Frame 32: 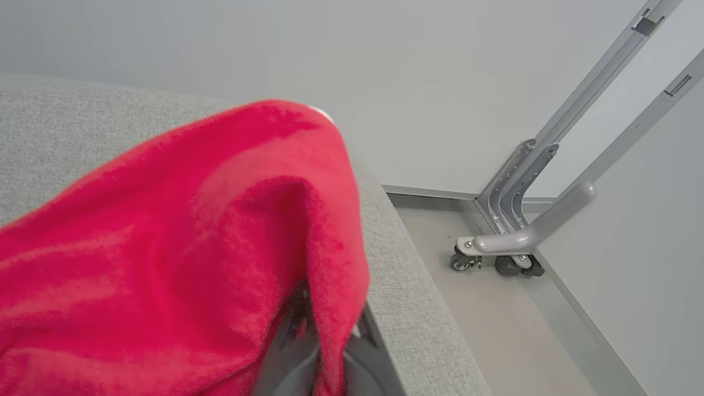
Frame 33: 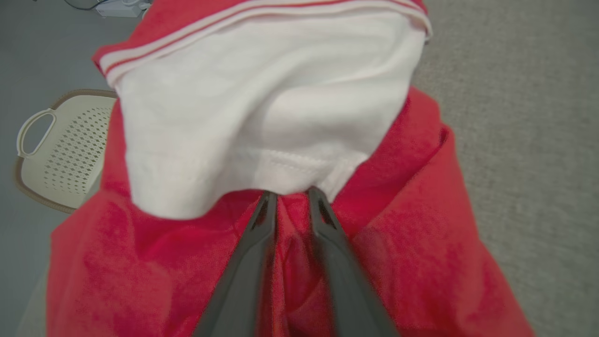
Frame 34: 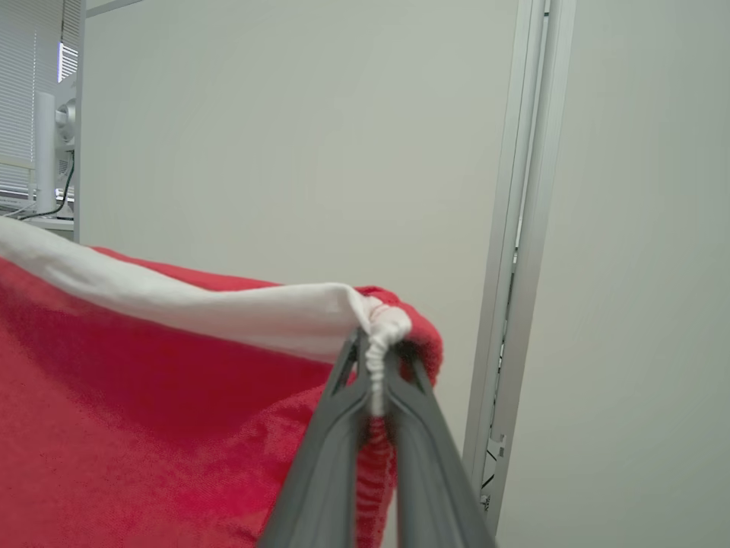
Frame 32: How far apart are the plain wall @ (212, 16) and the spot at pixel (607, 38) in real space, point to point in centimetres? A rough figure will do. 59 centimeters.
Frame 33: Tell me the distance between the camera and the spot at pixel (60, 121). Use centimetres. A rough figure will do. 43 centimeters.
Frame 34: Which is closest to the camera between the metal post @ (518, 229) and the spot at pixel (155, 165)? The metal post @ (518, 229).
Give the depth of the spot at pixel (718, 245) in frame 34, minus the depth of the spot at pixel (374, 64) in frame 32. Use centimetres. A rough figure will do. -20 centimeters.
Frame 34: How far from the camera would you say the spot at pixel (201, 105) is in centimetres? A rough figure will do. 78 centimeters.
